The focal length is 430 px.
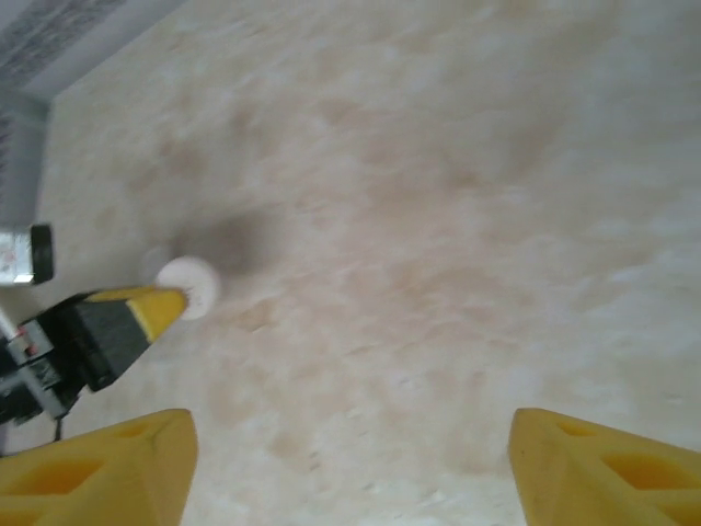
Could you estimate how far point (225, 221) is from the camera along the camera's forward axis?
1.459 ft

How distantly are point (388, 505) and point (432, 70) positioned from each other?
0.327m

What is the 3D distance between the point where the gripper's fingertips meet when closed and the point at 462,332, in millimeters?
212

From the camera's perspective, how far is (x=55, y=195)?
685 millimetres

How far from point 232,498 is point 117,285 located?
30.6cm

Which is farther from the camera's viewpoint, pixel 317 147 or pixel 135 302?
pixel 317 147

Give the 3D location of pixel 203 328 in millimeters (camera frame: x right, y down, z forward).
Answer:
(-149, 61, 435)

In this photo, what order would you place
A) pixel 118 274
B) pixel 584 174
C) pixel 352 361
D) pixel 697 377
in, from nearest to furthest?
1. pixel 697 377
2. pixel 584 174
3. pixel 352 361
4. pixel 118 274

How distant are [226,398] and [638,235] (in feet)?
1.153

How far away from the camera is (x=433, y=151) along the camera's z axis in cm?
32.7

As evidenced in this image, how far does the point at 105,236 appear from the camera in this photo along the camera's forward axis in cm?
57.5

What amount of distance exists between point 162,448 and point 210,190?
0.421 metres

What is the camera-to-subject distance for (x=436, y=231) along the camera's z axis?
31.5 cm

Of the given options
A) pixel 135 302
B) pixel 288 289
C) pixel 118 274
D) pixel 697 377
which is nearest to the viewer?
pixel 697 377

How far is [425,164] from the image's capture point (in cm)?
32.8

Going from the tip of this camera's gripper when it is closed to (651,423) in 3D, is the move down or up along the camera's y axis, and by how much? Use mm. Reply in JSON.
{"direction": "down", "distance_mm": 48}

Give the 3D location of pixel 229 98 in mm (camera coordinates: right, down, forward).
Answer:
(-135, -188, 476)

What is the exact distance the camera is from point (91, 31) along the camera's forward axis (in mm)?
626

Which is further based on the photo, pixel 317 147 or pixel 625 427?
pixel 317 147

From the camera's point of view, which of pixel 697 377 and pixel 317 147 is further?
pixel 317 147

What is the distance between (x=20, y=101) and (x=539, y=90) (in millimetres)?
874

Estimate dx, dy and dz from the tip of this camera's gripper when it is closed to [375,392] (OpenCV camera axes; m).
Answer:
(0.017, 0.058, 0.226)

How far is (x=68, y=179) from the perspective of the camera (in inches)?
26.28

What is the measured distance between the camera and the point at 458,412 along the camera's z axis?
28.4 centimetres

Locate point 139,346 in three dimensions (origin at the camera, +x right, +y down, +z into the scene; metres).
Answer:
(-0.150, 0.056, 0.304)

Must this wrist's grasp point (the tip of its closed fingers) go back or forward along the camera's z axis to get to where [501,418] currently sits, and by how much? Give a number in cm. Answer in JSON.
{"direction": "forward", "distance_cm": 17.6}

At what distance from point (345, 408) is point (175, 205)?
31.5 cm
